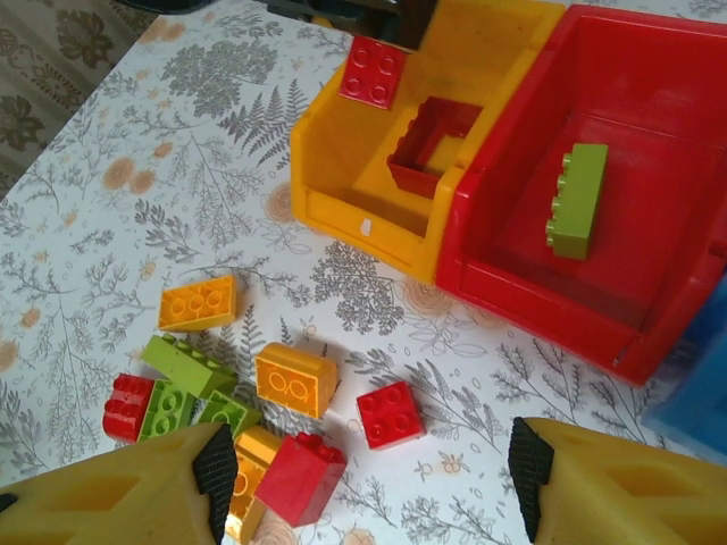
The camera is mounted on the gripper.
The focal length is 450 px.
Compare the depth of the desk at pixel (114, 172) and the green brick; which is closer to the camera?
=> The green brick
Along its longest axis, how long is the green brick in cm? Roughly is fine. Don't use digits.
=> Seven centimetres
